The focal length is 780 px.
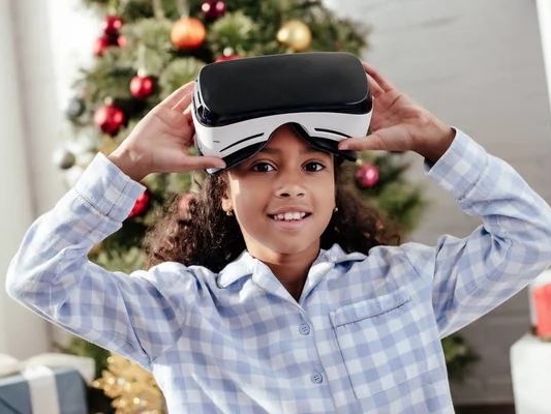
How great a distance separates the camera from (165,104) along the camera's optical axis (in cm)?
112

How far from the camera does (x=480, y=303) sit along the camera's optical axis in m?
1.13

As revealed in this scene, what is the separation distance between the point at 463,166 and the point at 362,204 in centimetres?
34

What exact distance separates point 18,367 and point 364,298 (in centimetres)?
127

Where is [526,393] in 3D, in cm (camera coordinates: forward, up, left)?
(177, -42, -57)

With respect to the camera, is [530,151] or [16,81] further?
[16,81]

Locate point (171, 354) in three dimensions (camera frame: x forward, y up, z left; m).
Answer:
(1.08, -0.20, 0.14)

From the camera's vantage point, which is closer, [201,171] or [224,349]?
[224,349]

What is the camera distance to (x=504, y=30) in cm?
234

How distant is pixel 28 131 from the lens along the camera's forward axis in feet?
9.11

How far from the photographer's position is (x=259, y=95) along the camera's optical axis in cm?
101

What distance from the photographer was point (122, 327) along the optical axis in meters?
1.06

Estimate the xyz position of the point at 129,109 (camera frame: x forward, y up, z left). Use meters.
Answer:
(2.03, 0.25, 0.38)

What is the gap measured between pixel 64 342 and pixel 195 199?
159 centimetres

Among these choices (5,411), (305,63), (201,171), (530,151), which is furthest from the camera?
(530,151)

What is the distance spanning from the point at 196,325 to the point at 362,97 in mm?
383

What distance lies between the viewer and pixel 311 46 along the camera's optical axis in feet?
6.56

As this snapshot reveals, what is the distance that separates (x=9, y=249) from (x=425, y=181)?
1.36 m

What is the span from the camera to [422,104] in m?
2.43

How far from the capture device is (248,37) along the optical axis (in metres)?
1.92

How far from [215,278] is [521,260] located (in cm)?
44

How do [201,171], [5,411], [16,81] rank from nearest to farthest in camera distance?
[201,171] < [5,411] < [16,81]

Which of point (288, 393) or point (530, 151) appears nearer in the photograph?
point (288, 393)
